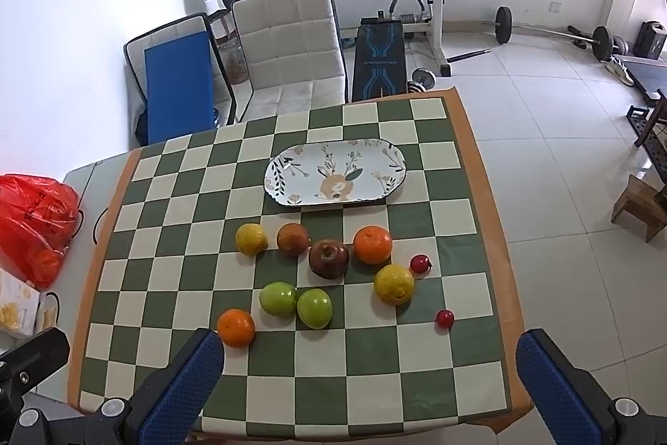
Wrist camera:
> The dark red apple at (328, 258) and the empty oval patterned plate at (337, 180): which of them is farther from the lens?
The empty oval patterned plate.
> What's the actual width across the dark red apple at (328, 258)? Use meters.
~0.062 meters.
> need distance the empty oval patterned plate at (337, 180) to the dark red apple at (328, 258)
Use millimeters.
~190 millimeters.
